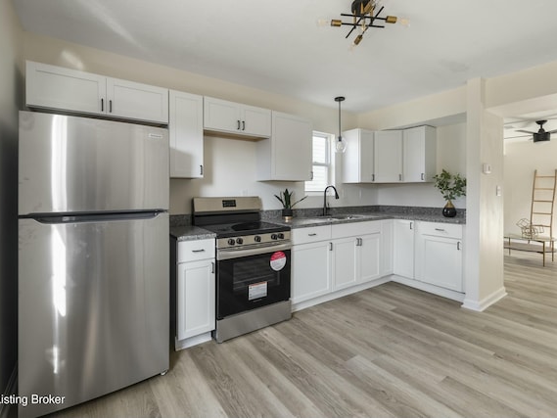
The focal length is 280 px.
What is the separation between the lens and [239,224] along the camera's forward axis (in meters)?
2.87

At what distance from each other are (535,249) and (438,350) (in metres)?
4.52

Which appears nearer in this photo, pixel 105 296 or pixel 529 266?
pixel 105 296

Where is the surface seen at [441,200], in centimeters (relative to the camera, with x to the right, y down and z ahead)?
(225, -12, 392)

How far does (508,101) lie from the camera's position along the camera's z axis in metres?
2.95

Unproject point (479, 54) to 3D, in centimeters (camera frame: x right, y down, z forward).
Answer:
(179, -139, 256)

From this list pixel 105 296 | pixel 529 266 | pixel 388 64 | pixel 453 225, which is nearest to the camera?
pixel 105 296

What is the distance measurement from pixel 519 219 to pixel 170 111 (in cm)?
781

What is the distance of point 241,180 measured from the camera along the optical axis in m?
3.23

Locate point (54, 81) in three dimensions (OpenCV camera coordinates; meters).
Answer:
(-1.58, -0.89, 1.90)

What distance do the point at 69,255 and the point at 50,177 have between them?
1.47 ft

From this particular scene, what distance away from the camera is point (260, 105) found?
3.34 meters

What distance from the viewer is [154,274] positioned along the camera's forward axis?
72.0 inches

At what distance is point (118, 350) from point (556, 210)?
8.38 m

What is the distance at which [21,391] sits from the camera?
1.46 m

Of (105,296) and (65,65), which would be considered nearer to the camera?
(105,296)

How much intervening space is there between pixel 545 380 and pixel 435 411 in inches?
36.7

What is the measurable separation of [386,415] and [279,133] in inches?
103

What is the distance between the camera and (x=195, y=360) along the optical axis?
2.10m

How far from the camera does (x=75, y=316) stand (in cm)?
157

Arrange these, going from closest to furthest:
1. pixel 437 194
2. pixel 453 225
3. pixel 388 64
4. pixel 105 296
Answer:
pixel 105 296 → pixel 388 64 → pixel 453 225 → pixel 437 194

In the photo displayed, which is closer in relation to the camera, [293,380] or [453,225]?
[293,380]

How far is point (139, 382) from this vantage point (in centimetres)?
185
